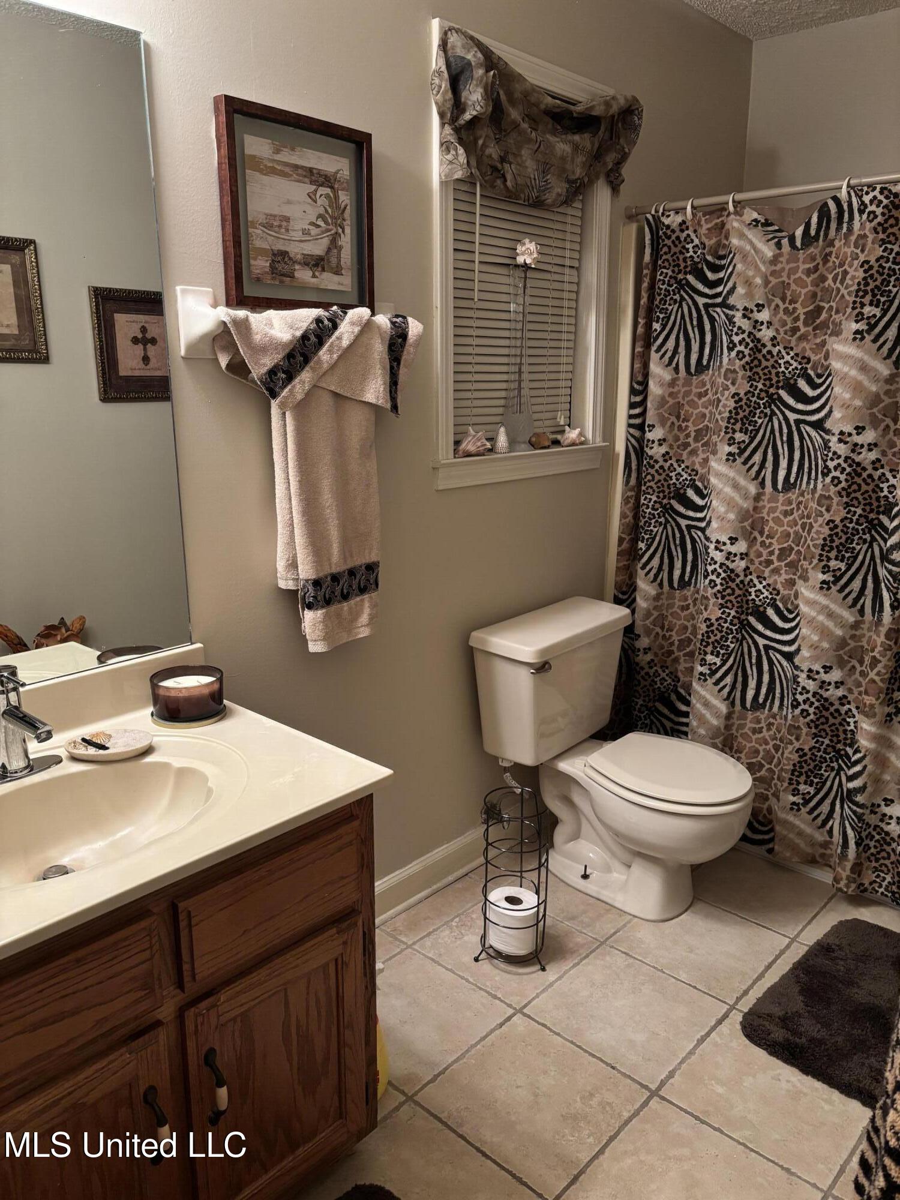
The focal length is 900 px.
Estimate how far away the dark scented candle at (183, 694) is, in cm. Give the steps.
Edges: (151, 694), (224, 694)
Actual span ≈ 13.3 cm
Span in the image = 224 - 151 = 73 px
Depth = focal length * actual span / span in the image = 900 * 13.3 / 73 = 164.0 cm
